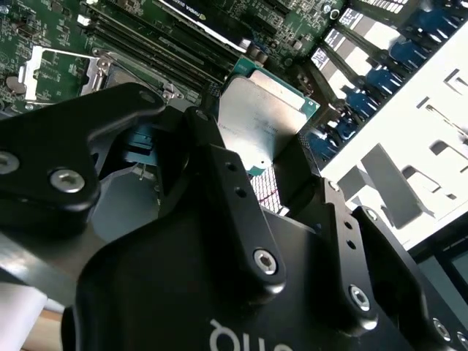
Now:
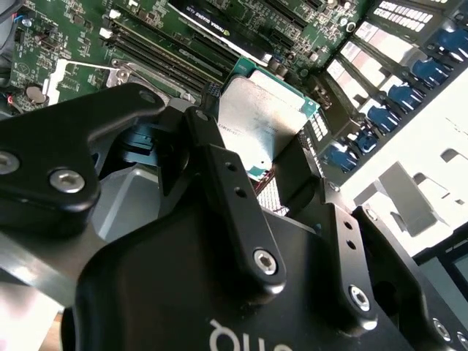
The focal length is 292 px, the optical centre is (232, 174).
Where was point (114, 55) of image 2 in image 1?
[94, 44]
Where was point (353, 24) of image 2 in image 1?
[337, 11]
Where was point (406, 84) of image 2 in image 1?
[386, 68]
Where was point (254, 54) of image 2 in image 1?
[232, 40]
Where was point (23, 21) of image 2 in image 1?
[0, 8]
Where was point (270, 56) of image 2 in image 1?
[248, 42]
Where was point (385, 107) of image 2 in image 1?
[364, 92]
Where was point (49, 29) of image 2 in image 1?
[26, 17]
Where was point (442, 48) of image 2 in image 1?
[420, 30]
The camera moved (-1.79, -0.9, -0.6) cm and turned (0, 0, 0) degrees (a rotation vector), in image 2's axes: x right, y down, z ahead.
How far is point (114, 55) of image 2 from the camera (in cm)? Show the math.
In image 1: (94, 44)
Lens distortion: small
With the camera's turn undone = (94, 44) rotated by (0, 0, 0) degrees = (94, 44)
Shift in x = 94 - 114 = -20 px
Pixels from centre = 94 - 232 = -138 px
Depth = (focal length * move right - pixels from centre * move ahead) / shift = (292 * (-1.79) - (-138) * (-0.6)) / (-20) = (-522.68 - 82.8) / (-20) = -605.48 / (-20) = 30.3 cm
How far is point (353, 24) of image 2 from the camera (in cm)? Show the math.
In image 1: (337, 11)
Lens distortion: small
With the camera's turn undone = (337, 11) rotated by (0, 0, 0) degrees = (337, 11)
Shift in x = 337 - 353 = -16 px
Pixels from centre = 337 - 232 = 105 px
Depth = (focal length * move right - pixels from centre * move ahead) / shift = (292 * (-1.79) - 105 * (-0.6)) / (-16) = (-522.68 - (-63)) / (-16) = -459.68 / (-16) = 28.7 cm
